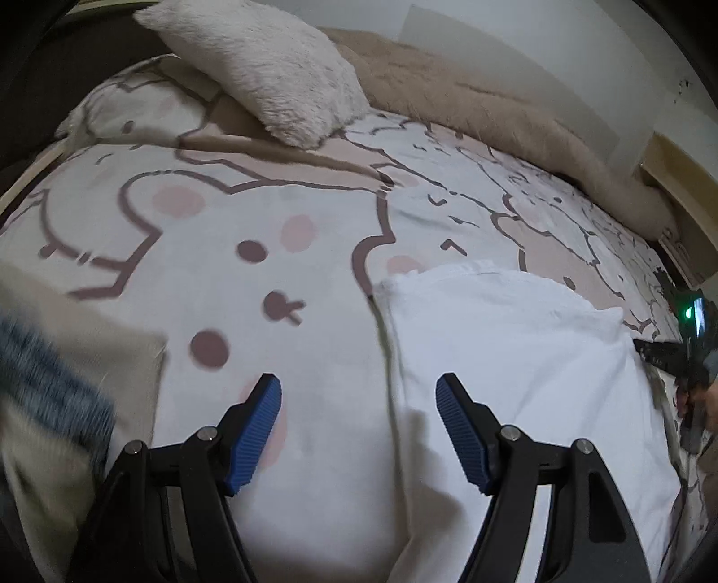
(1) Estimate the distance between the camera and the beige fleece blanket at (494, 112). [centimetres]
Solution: 55.4 cm.
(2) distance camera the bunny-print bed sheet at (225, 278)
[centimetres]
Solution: 17.0 cm.
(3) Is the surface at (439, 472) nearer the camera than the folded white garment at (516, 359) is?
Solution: Yes
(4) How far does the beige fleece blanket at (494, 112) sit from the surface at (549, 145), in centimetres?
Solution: Close to 23.2 cm.
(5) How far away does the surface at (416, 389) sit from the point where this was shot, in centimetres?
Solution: About 15.5 cm.
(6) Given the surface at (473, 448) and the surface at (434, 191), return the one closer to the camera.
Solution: It's the surface at (473, 448).
